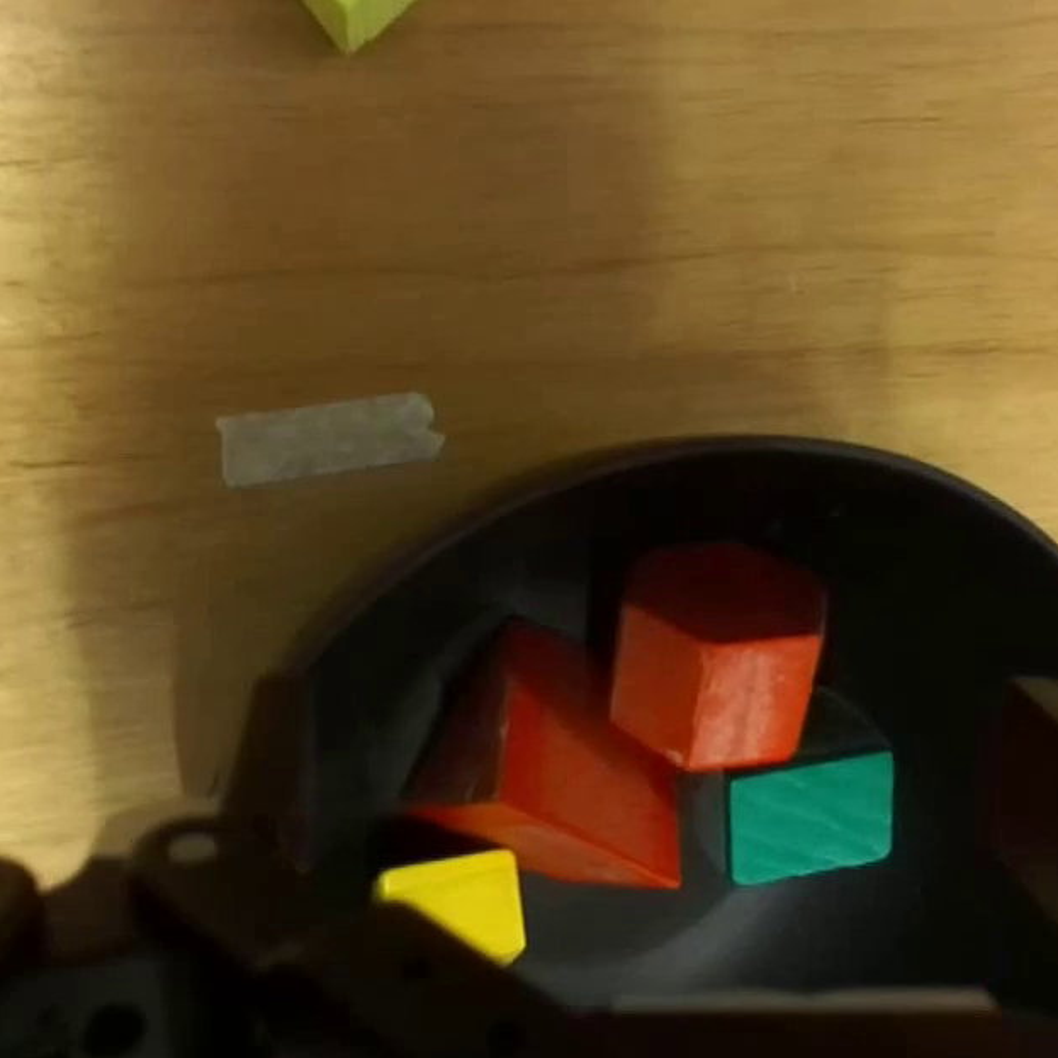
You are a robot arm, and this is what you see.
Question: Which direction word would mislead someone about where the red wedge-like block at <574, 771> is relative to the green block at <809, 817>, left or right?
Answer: Right

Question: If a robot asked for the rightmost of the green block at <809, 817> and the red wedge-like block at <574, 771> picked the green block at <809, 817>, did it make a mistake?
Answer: No

